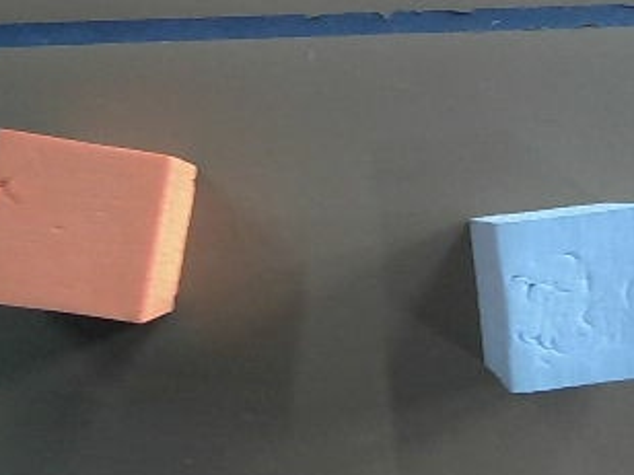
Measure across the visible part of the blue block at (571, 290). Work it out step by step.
True size ≈ 6.2 cm
Opposite edges: (562, 207), (581, 383)
Size in the image = √((581 − 562)² + (383 − 207)²) = 177 px
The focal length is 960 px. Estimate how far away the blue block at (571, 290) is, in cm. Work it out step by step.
Depth = focal length × true size ÷ size in the image = 960 × 6.2 ÷ 177 = 33.6 cm
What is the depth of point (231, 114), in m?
0.397
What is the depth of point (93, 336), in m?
0.388
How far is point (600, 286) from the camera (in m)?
0.340
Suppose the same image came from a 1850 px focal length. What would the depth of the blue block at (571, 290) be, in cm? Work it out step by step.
Depth = focal length × true size ÷ size in the image = 1850 × 6.2 ÷ 177 = 64.8 cm
